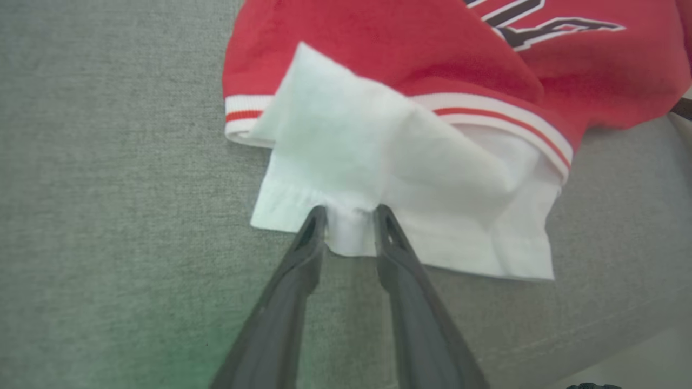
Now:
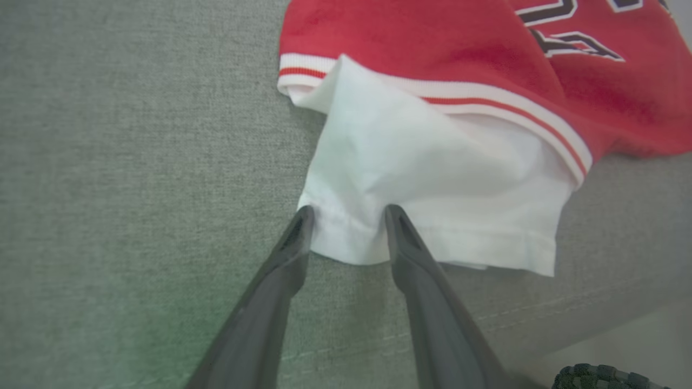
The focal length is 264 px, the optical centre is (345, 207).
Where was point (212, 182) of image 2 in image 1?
[137, 238]
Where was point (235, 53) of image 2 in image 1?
[171, 93]
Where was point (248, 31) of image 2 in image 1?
[188, 67]
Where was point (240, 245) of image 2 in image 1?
[166, 306]
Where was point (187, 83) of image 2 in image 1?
[115, 130]
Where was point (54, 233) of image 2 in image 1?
out of view
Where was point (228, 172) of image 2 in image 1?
[155, 225]
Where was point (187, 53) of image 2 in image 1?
[119, 96]
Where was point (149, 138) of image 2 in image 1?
[70, 193]
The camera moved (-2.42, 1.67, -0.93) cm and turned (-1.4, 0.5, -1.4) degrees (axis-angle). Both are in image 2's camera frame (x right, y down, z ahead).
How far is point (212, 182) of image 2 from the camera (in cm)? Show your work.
Match in image 1: (137, 238)
Lens distortion: small
Without the rotation = (137, 238) rotated by (1.4, -0.5, 1.4) degrees = (133, 227)
Disparity in x = 133 - 212 = -79 px
Pixels from centre = 133 - 345 = -212 px
Depth = (focal length * move right - pixels from centre * move ahead) / disparity = (264 * (-2.42) - (-212) * (-0.93)) / (-79) = (-638.88 - 197.16) / (-79) = -836.04 / (-79) = 10.6 cm
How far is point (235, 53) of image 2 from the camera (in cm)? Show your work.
Match in image 1: (171, 93)
Lens distortion: small
Without the rotation = (171, 93) rotated by (1.4, -0.5, 1.4) degrees = (169, 80)
Disparity in x = 169 - 235 = -66 px
Pixels from centre = 169 - 345 = -176 px
Depth = (focal length * move right - pixels from centre * move ahead) / disparity = (264 * (-2.42) - (-176) * (-0.93)) / (-66) = (-638.88 - 163.68) / (-66) = -802.56 / (-66) = 12.2 cm
